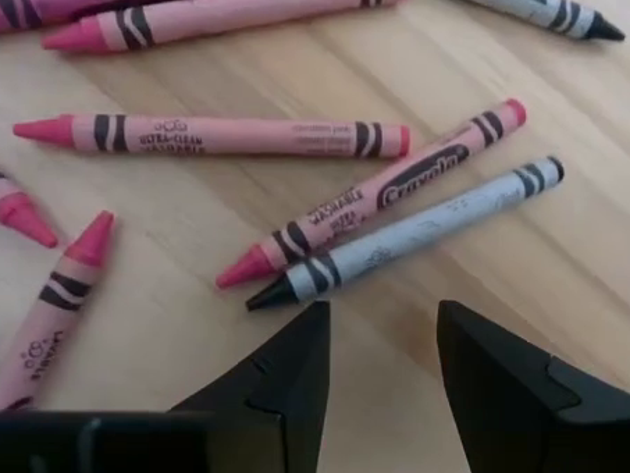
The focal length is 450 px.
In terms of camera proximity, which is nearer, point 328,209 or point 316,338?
point 316,338

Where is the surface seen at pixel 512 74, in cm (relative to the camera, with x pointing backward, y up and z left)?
(-12.7, 4.7, -5.7)

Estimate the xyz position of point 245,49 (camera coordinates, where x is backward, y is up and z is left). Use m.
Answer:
(-0.120, 0.049, 0.018)

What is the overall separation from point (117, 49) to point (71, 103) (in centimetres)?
1.7

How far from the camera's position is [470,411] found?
8.4 centimetres

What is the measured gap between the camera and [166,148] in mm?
111

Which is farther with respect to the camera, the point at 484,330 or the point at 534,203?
the point at 534,203

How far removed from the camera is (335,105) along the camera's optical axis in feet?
0.393

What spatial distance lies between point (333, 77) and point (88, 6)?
0.202 feet

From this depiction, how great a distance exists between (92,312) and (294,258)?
4.7 centimetres

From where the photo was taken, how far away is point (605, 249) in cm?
12.1

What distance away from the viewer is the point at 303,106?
0.119 meters

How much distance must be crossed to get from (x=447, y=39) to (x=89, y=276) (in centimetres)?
11.1

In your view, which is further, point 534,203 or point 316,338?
point 534,203

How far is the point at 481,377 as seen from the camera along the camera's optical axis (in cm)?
7.8

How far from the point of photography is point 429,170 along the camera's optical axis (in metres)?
0.114

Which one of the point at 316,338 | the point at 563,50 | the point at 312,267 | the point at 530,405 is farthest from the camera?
the point at 563,50

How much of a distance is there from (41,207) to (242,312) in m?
0.052

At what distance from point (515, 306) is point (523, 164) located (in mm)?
40

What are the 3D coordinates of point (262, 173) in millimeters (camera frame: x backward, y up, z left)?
(-115, 16, 13)

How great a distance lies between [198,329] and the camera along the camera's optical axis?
4.24 inches

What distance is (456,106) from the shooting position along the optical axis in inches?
4.85

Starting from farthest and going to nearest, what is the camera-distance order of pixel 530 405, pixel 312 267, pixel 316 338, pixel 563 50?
pixel 563 50
pixel 312 267
pixel 316 338
pixel 530 405
